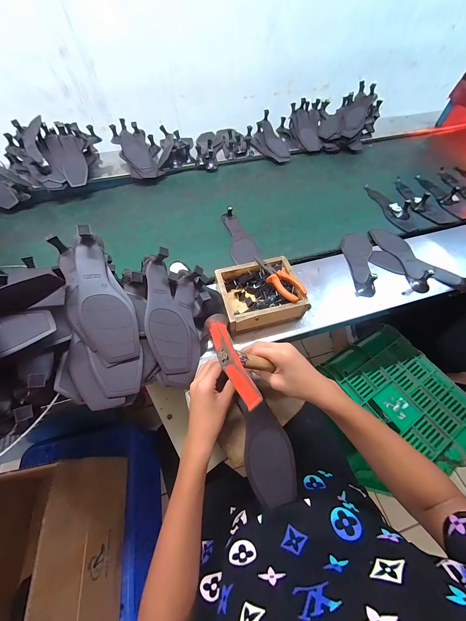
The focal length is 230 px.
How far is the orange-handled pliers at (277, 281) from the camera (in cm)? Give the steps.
Edges: (255, 258), (298, 298)
Actual span parallel to the image plane ≈ 13.7 cm
Span in the image = sqrt((298 - 255)^2 + (298 - 258)^2) = 59 px
Depth = focal length * actual span / span in the image = 230 * 13.7 / 59 = 53.4 cm
